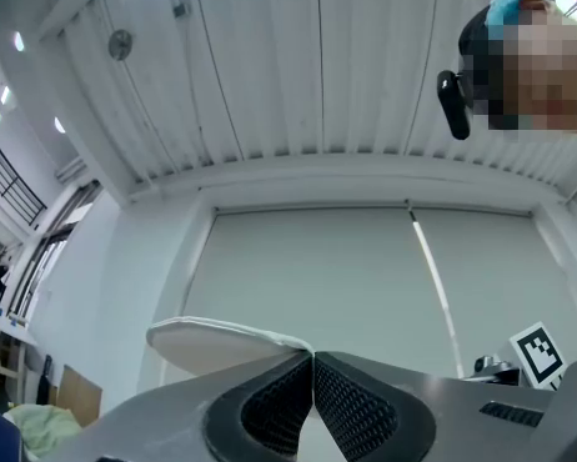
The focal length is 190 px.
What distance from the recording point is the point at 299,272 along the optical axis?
3.752 ft

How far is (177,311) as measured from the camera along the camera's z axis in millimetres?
1072

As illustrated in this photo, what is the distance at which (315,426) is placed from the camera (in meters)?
0.59

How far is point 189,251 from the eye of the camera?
128.7 cm

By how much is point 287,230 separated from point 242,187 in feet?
1.75

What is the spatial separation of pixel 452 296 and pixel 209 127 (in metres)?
2.09

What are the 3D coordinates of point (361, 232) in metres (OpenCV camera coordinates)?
(0.515, 0.005, 1.274)

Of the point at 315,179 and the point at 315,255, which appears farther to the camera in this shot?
the point at 315,179

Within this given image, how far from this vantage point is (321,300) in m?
1.00

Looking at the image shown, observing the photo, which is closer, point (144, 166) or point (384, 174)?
point (384, 174)

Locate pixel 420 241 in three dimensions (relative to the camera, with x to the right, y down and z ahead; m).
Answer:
(0.930, 0.050, 1.151)

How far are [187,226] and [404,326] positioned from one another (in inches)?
61.00

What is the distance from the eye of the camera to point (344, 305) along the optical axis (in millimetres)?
959

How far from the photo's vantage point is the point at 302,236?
1.33 meters

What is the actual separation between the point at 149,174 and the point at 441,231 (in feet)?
8.82

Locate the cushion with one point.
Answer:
(221, 345)

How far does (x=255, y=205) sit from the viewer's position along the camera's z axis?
1.60m

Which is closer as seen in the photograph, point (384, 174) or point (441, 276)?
point (441, 276)
